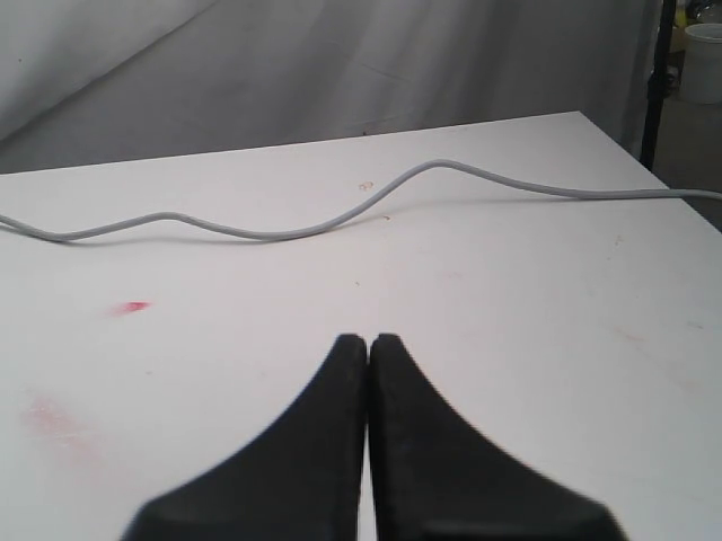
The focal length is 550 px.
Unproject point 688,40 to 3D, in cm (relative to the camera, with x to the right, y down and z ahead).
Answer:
(158.8, -100.7, 270.9)

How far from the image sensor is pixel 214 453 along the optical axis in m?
0.32

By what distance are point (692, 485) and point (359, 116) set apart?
0.79 metres

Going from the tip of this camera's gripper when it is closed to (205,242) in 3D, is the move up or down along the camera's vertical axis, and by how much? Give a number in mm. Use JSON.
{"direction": "up", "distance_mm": 39}

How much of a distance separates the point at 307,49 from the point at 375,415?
88.3 cm

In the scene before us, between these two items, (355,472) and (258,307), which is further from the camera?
(258,307)

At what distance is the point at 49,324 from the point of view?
16.83 inches

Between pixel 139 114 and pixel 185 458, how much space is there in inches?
28.90

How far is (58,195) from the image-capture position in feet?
2.00

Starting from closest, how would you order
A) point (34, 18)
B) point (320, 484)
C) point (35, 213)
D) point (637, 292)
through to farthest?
point (320, 484), point (637, 292), point (35, 213), point (34, 18)

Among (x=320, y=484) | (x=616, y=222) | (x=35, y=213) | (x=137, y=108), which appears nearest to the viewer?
(x=320, y=484)

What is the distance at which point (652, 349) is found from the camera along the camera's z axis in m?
0.36

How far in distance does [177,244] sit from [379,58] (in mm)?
558

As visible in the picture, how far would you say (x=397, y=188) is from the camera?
1.851 feet

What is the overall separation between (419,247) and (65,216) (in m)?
0.36

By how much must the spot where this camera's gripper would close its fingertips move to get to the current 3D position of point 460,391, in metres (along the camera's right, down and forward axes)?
(0.061, 0.055, 0.224)

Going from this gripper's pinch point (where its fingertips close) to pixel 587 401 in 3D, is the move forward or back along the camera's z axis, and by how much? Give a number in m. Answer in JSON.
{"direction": "forward", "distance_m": 0.210}

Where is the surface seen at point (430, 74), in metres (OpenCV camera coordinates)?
(0.120, -0.295, 0.948)

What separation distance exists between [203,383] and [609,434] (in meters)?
0.25

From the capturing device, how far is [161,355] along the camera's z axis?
38.9 centimetres

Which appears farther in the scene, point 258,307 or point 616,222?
point 616,222

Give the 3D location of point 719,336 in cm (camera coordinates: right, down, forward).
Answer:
(23.4, 5.7, 36.5)

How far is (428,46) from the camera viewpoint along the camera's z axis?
0.93m

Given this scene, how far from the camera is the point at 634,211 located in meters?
0.50

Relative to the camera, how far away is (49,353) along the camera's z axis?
0.40m

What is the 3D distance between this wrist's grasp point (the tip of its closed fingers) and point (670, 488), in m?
0.24

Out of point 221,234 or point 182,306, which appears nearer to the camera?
point 182,306
